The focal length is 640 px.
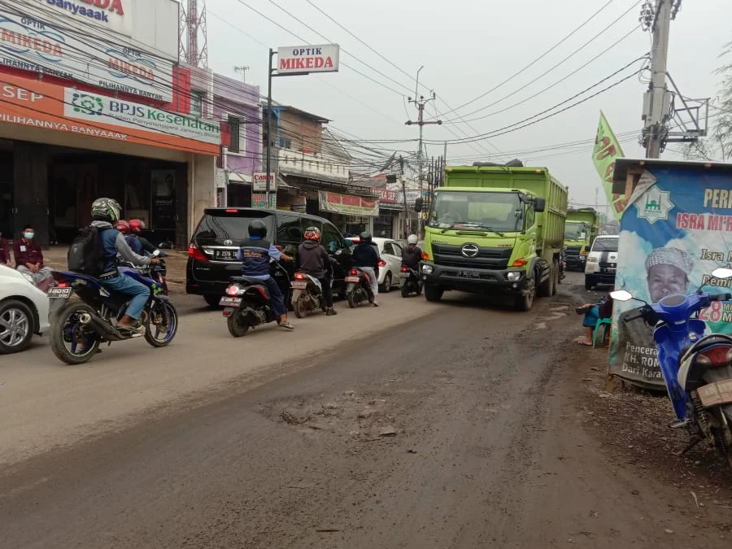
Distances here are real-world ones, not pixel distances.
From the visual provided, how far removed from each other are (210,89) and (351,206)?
1012 centimetres

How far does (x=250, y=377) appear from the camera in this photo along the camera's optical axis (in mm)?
6856

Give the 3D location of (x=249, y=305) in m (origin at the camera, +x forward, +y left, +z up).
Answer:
(9.48, 1.74, -0.46)

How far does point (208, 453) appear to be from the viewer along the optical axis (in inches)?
177

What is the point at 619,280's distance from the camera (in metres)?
6.57

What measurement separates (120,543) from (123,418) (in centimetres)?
223

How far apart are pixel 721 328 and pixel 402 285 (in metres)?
10.9

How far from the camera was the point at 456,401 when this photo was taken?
20.1 feet

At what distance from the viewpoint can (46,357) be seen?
758 cm

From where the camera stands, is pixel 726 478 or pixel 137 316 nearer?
pixel 726 478

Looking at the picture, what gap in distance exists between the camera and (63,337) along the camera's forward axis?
696 centimetres

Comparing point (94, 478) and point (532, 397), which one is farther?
point (532, 397)

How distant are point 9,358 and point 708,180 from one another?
7.89 meters

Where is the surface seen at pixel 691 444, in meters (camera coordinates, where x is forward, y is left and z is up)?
(4.58, -2.31, -1.21)

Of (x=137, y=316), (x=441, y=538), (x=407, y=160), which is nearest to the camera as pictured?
(x=441, y=538)

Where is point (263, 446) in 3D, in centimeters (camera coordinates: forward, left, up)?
(468, 76, -126)

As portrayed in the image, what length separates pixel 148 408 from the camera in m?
5.55

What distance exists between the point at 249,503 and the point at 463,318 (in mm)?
9294

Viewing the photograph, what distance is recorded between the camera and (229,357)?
7947 millimetres

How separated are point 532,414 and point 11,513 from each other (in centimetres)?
417

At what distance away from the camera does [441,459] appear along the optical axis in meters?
4.54

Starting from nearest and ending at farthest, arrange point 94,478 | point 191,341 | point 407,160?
point 94,478, point 191,341, point 407,160
